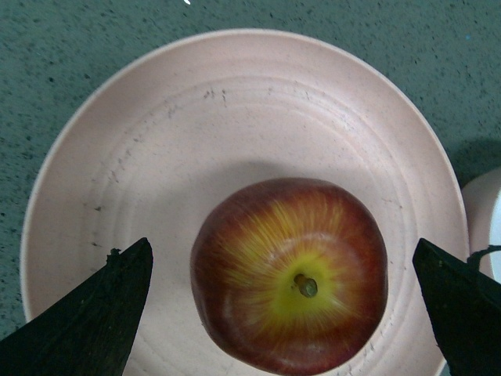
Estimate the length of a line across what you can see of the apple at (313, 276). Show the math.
True size ≈ 7.2 cm
Endpoints: (191, 276), (387, 276)
Size in pixels = 387 - 191 = 196 px
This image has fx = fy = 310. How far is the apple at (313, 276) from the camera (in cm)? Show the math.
Distance = focal length * true size / size in pixels = 310 * 7.2 / 196 = 11.4 cm
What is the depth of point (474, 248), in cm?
17.3
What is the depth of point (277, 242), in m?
0.104
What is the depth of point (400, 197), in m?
0.190
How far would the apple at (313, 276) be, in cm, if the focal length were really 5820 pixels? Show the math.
Distance = focal length * true size / size in pixels = 5820 * 7.2 / 196 = 213.8 cm
